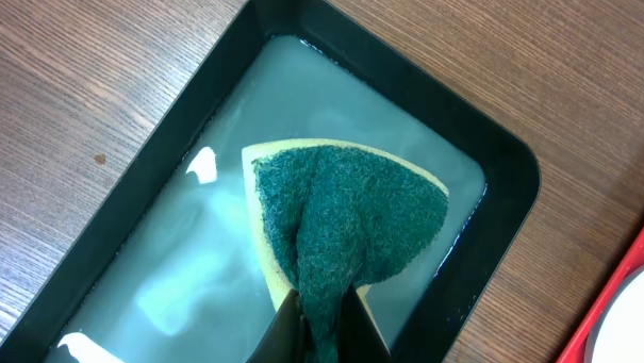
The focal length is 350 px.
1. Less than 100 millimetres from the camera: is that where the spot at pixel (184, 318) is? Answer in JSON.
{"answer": false}
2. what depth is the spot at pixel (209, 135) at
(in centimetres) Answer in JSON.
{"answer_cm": 20.6}
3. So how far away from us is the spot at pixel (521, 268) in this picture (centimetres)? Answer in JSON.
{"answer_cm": 22.7}
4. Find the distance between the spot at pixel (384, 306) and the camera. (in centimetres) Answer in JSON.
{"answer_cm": 21.3}
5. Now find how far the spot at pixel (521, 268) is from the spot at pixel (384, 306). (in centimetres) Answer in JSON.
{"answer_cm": 9.7}
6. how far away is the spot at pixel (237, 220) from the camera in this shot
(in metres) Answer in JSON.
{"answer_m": 0.206}
